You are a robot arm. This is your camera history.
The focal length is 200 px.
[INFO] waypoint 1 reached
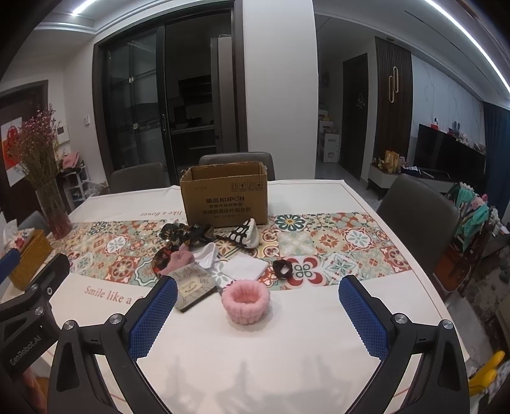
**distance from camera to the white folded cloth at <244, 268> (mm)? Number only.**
416

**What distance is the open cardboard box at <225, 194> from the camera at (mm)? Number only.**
506

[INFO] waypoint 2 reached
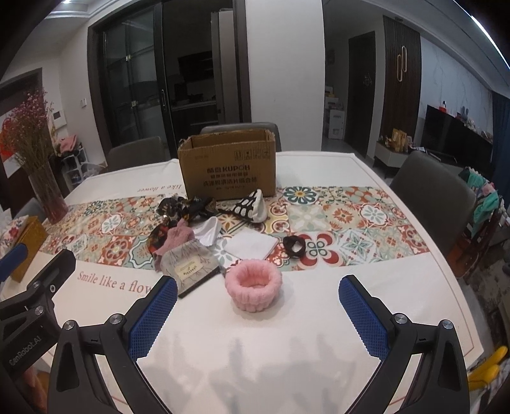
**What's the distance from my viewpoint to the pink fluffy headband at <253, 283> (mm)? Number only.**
289

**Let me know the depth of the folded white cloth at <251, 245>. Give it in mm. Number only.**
371

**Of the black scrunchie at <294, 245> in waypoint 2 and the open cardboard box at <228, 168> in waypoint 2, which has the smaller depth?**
black scrunchie

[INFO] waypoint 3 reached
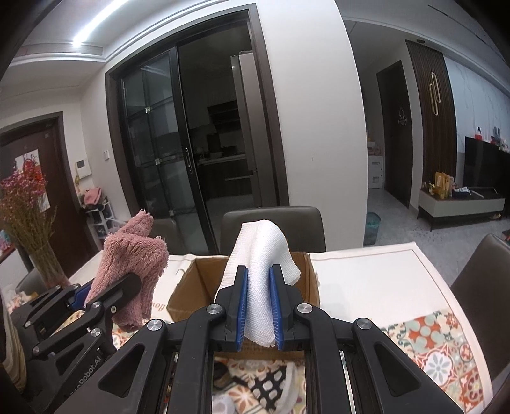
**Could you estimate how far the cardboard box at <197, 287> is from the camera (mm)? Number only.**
378

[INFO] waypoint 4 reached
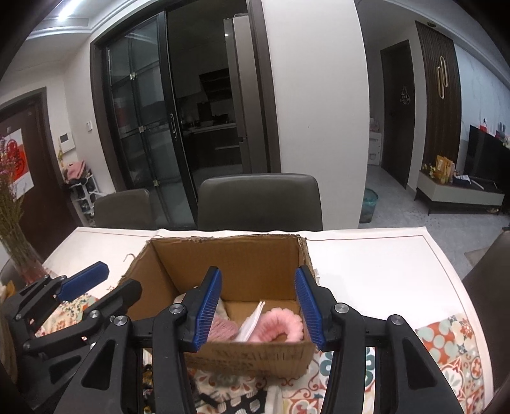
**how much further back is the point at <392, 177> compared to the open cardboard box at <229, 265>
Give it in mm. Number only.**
2198

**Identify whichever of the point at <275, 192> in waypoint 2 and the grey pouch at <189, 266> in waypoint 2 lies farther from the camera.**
point at <275, 192> in waypoint 2

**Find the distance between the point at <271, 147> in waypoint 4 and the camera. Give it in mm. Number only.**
1182

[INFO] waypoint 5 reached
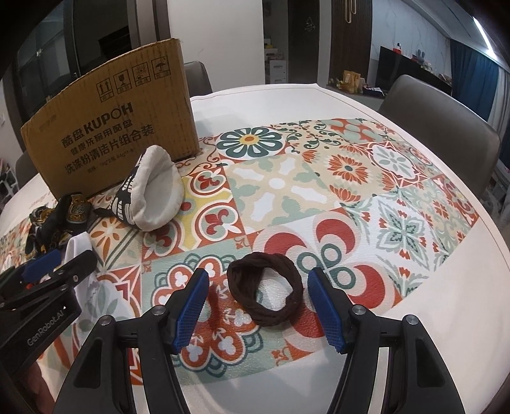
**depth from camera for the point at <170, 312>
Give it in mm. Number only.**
74

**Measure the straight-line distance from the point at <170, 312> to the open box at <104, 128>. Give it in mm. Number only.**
206

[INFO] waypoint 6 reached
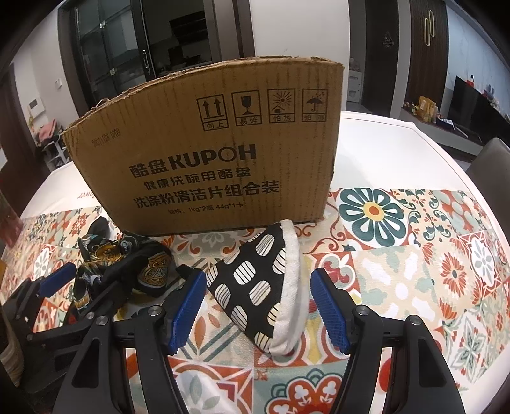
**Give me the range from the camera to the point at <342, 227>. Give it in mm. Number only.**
192

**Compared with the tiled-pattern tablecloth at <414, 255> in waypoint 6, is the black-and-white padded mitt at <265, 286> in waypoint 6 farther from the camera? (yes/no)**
no

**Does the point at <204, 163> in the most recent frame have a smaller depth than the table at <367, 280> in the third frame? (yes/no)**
yes

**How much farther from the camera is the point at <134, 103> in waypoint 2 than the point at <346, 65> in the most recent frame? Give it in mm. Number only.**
466

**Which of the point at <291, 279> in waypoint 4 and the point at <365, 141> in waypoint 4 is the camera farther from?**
point at <365, 141> in waypoint 4

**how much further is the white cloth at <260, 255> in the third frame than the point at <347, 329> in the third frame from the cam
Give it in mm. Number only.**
63

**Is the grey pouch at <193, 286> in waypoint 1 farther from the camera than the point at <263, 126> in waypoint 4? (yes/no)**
no

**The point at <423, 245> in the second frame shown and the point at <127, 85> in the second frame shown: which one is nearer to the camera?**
point at <423, 245> in the second frame shown

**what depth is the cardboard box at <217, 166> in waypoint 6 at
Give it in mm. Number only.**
138

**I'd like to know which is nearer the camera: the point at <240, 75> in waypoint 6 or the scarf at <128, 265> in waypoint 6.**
point at <240, 75> in waypoint 6

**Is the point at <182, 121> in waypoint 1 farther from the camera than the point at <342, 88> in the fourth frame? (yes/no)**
yes

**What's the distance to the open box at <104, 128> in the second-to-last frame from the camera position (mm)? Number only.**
149

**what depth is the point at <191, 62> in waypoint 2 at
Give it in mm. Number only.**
2544

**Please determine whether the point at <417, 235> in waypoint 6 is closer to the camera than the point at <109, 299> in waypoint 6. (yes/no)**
no

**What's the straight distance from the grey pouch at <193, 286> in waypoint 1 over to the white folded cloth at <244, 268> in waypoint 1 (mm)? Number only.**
118

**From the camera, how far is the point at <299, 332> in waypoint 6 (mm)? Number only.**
115

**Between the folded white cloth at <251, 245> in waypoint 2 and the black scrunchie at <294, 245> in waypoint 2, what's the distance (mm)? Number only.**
84

